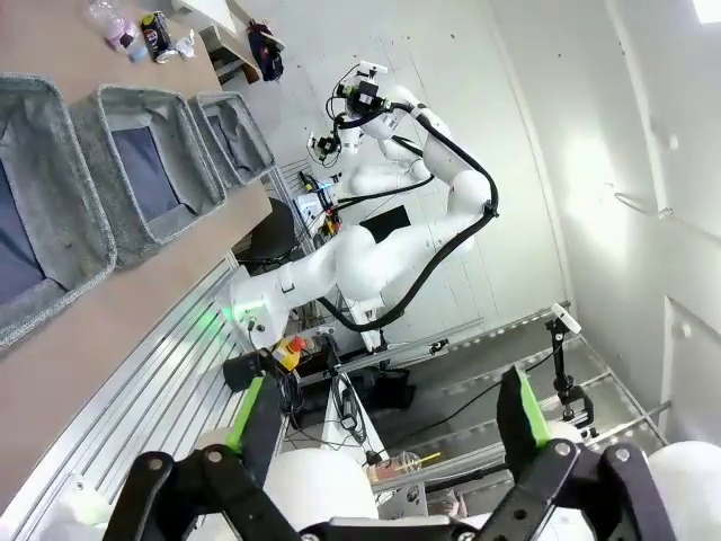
Operator: In this image, is the surface at <434, 397> over 400 inches away from the camera? Write 1 for yes and 0 for no.
Robot: 0
Operator: What distance separates the surface at <399, 220> from the camera?
Robot: 111.1 inches
Operator: Compared with the surface at <150, 130>, is the surface at <38, 296> farther from the camera? Write 1 for yes and 0 for no.
Robot: 0
Operator: How far away from the viewer does the surface at <237, 301> sit?
Robot: 39.7 inches
Operator: What's the distance from my viewpoint to the surface at <275, 98>?
Robot: 133.1 inches
